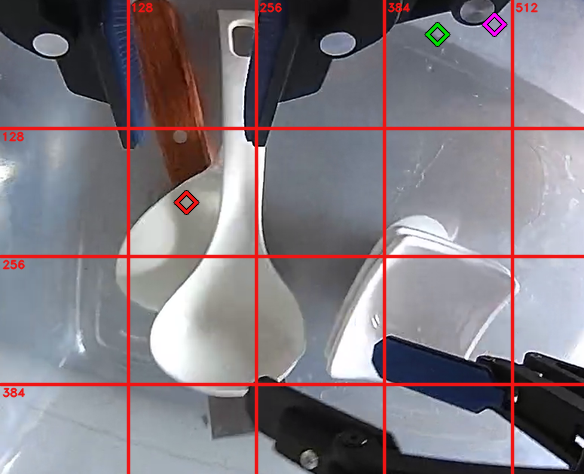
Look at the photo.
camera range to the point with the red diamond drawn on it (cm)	21
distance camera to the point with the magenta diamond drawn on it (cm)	23
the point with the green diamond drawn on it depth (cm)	22
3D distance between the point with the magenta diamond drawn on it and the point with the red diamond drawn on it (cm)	20
